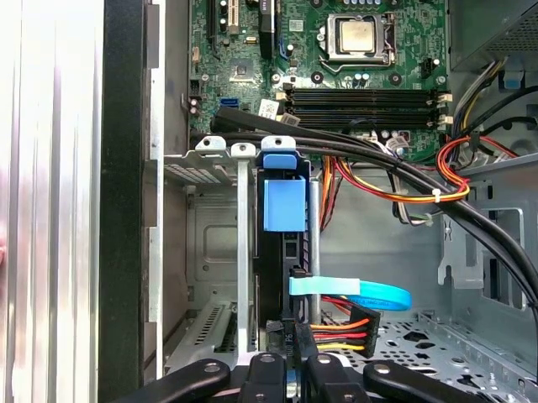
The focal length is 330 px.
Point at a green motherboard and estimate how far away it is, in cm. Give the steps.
Location: (419, 18)
Edges: (190, 65), (445, 65)
Apparent span = 445 - 190 = 255 px
Real span: about 24.3 cm
Distance = focal length * real span / apparent span = 330 * 24.3 / 255 = 31.4 cm
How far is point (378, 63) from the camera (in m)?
0.311
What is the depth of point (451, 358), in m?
0.229
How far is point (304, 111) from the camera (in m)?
0.306
